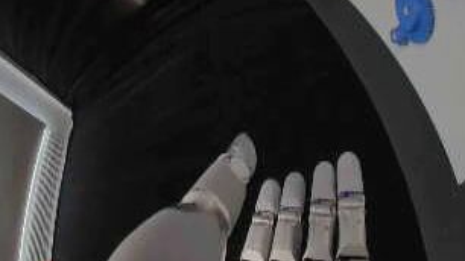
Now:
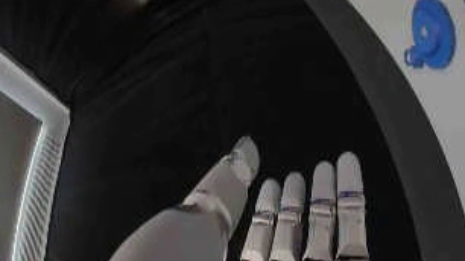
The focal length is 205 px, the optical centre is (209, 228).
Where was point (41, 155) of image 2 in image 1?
[46, 155]
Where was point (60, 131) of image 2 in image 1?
[63, 132]
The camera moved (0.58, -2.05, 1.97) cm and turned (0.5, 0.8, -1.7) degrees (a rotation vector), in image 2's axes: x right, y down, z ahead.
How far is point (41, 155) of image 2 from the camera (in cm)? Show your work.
Match in image 1: (46, 155)
Lens distortion: too large to triangulate
Estimated depth: about 127.2 cm
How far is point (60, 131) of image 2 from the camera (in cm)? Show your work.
Match in image 1: (63, 132)
Lens distortion: too large to triangulate
Estimated depth: about 141.6 cm
